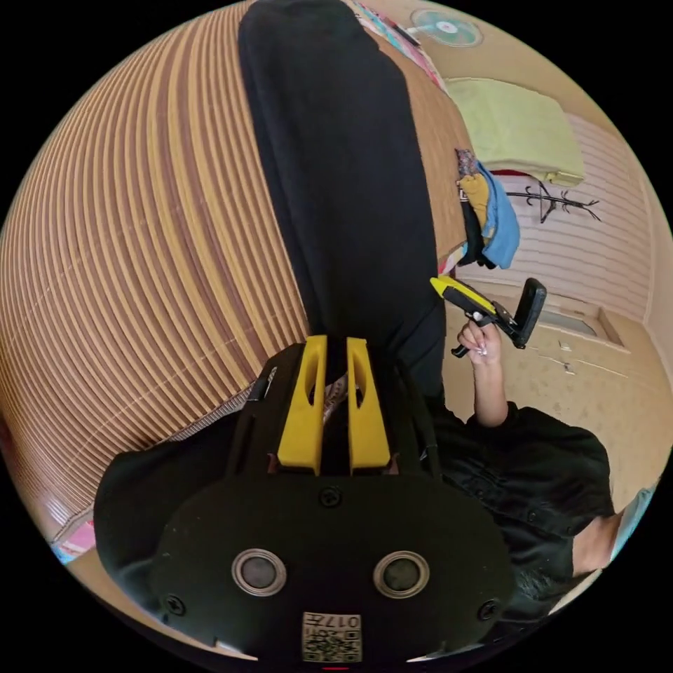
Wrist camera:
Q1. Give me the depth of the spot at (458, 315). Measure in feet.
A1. Somewhere near 5 ft.

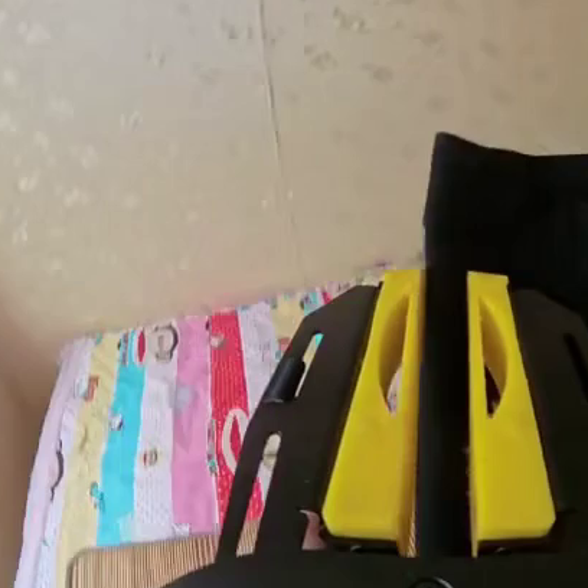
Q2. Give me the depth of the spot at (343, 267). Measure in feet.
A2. Somewhere near 4 ft.

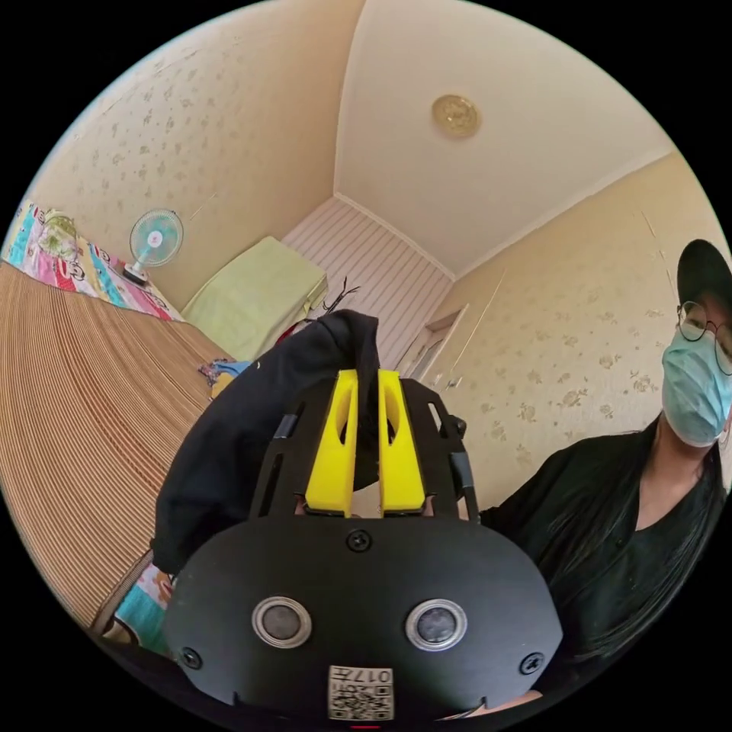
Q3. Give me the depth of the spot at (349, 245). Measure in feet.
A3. Somewhere near 8 ft.

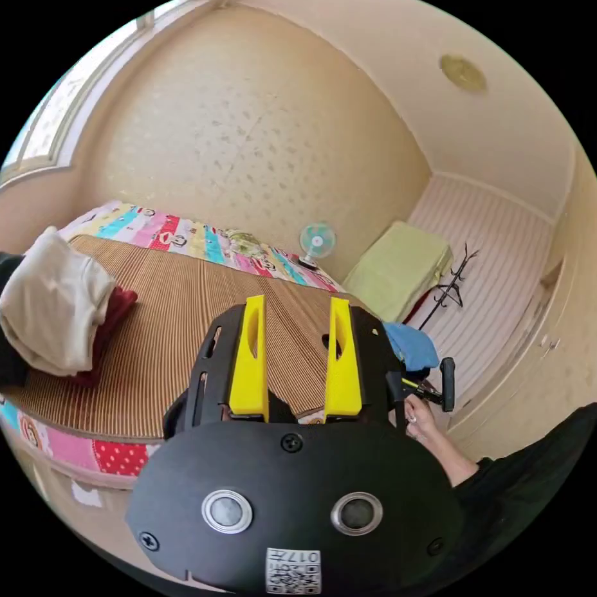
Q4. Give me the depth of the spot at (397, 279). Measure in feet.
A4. Somewhere near 6 ft.

